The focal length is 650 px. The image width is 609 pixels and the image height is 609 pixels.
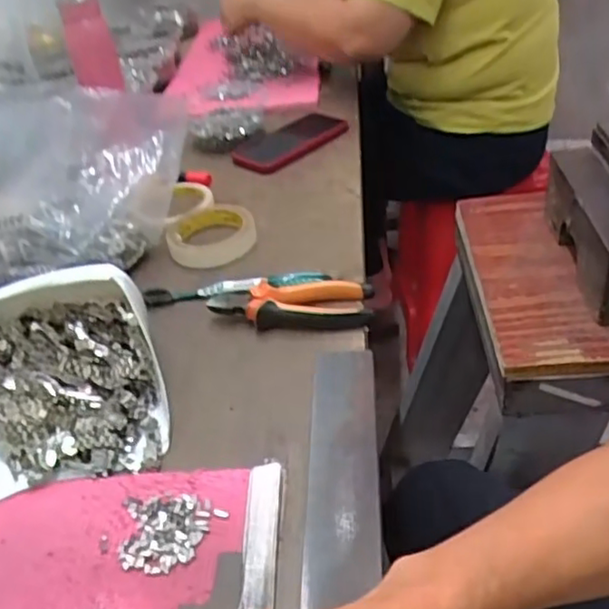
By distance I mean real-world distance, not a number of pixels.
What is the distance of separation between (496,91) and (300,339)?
774 mm

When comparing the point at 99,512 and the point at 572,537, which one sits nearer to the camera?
the point at 572,537

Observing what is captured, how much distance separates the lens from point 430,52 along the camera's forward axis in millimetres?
1154

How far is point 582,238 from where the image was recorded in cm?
61.8

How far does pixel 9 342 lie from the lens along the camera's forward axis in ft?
1.80

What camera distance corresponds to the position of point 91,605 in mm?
395

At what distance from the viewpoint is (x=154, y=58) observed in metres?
1.19

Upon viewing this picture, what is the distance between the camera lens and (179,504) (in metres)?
0.44

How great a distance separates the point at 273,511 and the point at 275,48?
2.973ft

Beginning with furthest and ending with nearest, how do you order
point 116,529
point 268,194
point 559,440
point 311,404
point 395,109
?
point 395,109 > point 268,194 > point 559,440 > point 311,404 > point 116,529

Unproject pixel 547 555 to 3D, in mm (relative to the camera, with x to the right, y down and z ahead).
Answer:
(126, 130, 335)

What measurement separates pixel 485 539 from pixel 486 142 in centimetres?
103.6

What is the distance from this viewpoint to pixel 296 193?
78.9 cm

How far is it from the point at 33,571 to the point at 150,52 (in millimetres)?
1036

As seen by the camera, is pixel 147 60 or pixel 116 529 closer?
pixel 116 529

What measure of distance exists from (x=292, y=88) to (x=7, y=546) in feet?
2.74

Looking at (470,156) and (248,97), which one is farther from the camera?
(470,156)

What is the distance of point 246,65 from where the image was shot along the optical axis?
1.15 m

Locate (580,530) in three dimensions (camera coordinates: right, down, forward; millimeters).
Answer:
(146, 120, 344)

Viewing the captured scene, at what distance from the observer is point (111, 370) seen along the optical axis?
0.52 m

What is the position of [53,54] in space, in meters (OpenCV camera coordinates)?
(-0.452, -0.449, 1.165)

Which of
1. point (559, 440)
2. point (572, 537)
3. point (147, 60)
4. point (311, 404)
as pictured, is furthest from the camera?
point (147, 60)

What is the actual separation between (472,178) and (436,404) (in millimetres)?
514
